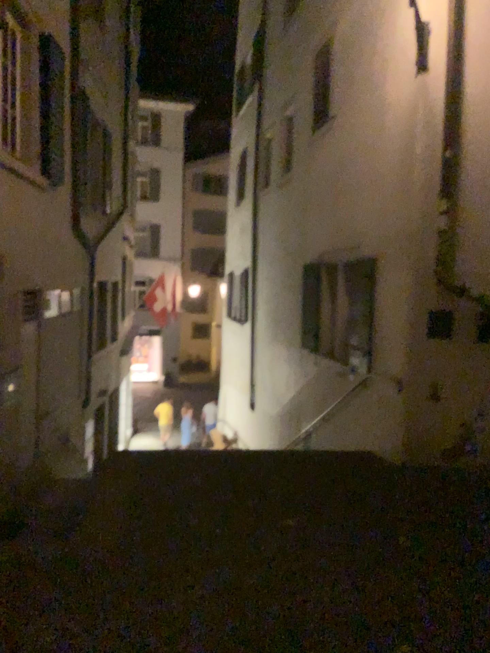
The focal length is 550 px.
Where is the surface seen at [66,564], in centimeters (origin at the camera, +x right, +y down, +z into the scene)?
(-107, 147, 329)

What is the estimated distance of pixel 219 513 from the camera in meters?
4.13

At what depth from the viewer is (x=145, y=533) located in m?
3.75

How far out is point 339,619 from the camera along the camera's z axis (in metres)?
2.85

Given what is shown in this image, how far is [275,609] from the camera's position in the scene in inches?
114

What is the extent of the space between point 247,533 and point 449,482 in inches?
83.4

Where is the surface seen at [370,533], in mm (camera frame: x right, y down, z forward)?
(888, 1507, 3857)

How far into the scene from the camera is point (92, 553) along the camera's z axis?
3.43 m

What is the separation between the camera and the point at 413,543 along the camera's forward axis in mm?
3732

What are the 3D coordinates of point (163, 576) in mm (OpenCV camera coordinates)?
(-470, 1499, 3189)

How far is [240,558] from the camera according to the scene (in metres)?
3.43

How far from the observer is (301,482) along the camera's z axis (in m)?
4.87

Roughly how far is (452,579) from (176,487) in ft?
7.55

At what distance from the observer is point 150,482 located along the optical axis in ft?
15.9
